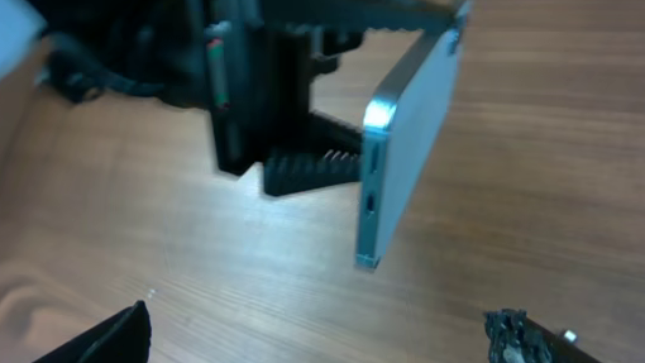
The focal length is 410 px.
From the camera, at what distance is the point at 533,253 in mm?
397

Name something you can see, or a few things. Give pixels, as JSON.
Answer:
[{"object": "phone", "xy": [409, 128]}]

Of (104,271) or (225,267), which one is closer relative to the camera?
(225,267)

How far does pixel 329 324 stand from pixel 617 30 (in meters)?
0.44

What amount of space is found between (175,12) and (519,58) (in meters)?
0.40

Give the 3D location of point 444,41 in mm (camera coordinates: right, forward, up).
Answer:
(51, 169, 58)

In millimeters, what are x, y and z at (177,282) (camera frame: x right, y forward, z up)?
(-184, 522, -129)

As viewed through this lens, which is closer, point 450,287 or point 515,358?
point 515,358

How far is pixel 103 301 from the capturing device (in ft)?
1.82

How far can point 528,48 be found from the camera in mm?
461

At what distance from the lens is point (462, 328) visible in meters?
0.40

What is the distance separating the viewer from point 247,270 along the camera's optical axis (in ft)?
1.62

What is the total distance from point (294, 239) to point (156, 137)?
0.927 ft

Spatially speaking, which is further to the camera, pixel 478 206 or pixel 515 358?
pixel 478 206

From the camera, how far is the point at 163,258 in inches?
21.28

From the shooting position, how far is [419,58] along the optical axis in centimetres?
14.6

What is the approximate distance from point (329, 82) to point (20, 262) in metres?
0.55

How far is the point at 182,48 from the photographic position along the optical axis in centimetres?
19.7
